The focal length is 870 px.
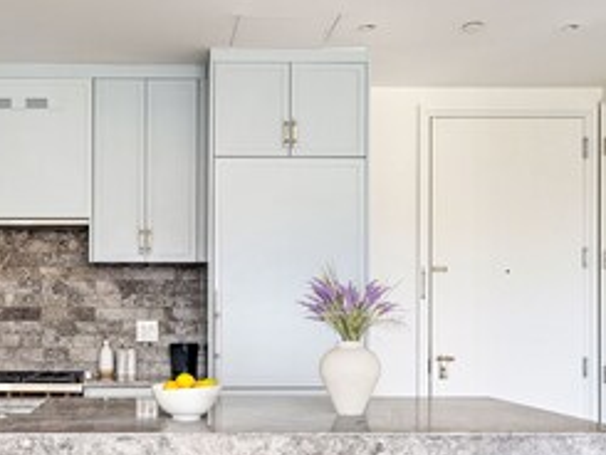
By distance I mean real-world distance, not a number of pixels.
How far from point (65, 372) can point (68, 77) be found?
5.10 feet

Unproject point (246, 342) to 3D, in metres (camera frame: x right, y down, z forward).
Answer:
(-0.29, 0.57, 4.26)

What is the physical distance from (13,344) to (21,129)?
118cm

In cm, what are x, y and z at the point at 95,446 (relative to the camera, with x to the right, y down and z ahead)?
(-50, 52, 200)

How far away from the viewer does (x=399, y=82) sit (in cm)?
521

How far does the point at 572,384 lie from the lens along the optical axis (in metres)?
5.32

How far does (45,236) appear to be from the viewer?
186 inches

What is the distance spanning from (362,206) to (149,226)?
1093 millimetres

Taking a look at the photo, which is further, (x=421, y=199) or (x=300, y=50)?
(x=421, y=199)

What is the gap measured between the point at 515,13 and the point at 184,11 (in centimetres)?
146

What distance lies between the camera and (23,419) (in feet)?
7.36

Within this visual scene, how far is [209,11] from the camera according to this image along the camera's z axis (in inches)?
152

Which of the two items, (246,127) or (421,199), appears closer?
(246,127)

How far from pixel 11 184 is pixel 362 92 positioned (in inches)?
72.5

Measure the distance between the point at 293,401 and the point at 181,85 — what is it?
2.26m

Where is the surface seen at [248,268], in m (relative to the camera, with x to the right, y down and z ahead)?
(-0.28, 0.20, 4.28)

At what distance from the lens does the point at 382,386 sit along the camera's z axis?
5147mm

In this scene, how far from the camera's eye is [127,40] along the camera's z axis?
4.19 m

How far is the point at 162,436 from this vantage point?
2037mm

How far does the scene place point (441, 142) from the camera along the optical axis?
534 centimetres
